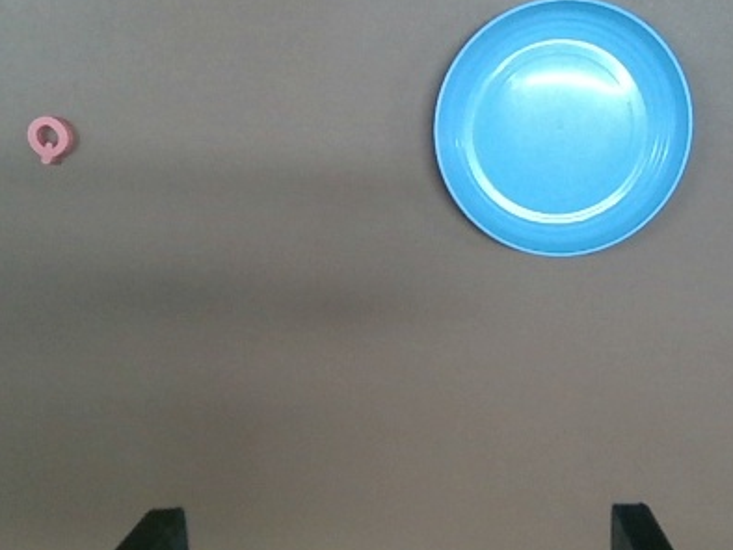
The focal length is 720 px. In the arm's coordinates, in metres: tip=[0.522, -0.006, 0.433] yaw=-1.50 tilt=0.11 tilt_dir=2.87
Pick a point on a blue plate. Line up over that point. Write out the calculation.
Blue plate: at (562, 106)
Spot straight below the gripper: (450, 208)
Offset right in the image ≈ 0.089 m
Offset up in the image ≈ 0.082 m
Image right, in the arm's axes = (cos(yaw), sin(yaw)) = (cos(-1.50), sin(-1.50)) = (0.071, -0.997)
Image up, in the arm's axes = (-sin(yaw), cos(yaw)) = (0.997, 0.071)
Move = offset right × image right + offset up × image up = 0.089 × (0.071, -0.997) + 0.082 × (0.997, 0.071) = (0.088, -0.083) m
Goal = tip + move = (0.522, -0.006) + (0.088, -0.083) = (0.610, -0.089) m
Length of the move = √(0.088² + (-0.083)²) = 0.121 m
Lined up before moving (within 0.02 m)? 0.121 ≥ 0.02, so no
